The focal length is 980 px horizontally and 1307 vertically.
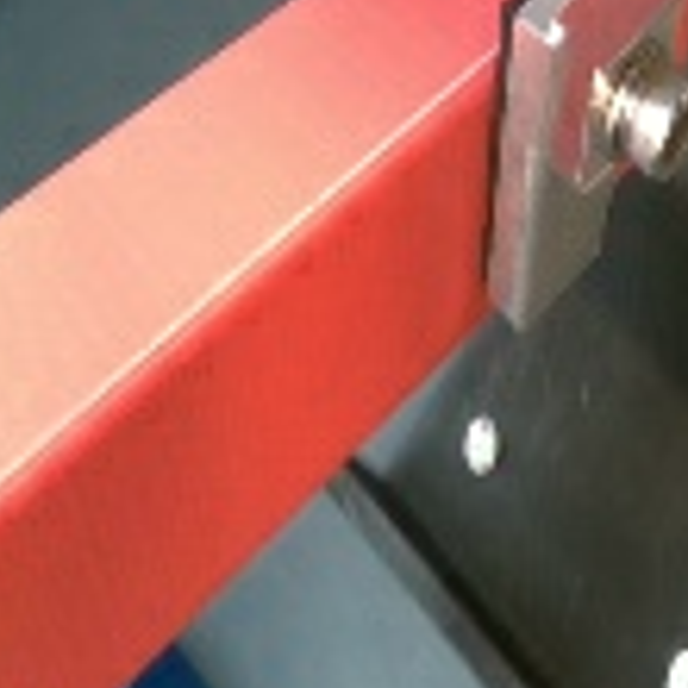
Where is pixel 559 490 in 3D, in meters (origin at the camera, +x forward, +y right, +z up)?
(0.279, 0.062, -0.032)

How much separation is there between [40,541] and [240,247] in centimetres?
3.3

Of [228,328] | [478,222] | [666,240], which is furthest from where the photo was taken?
[666,240]

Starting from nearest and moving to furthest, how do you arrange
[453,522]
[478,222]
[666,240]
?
[478,222] < [666,240] < [453,522]

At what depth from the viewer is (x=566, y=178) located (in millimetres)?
131

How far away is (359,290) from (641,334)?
17.2 cm

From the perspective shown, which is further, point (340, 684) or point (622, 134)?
point (340, 684)

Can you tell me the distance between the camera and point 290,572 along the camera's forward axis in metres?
0.31

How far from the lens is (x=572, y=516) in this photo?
27.6cm

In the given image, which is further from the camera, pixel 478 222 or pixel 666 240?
pixel 666 240

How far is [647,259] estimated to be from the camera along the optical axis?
10.52 inches

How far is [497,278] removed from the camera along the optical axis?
0.14 meters

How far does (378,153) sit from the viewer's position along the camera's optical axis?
0.396 ft

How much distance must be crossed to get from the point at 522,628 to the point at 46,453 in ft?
0.65

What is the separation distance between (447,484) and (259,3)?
0.16 metres

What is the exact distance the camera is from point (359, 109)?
12.4 cm

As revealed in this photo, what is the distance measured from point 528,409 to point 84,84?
212 millimetres

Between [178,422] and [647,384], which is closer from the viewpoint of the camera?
[178,422]

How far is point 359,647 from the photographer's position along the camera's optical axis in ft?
0.98

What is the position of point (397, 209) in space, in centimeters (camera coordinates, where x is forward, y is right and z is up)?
(12.5, 0.7, 1.3)

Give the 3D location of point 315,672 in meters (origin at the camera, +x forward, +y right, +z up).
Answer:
(0.304, -0.008, -0.077)

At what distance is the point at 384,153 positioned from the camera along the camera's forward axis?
0.397 feet

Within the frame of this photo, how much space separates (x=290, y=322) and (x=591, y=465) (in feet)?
0.58
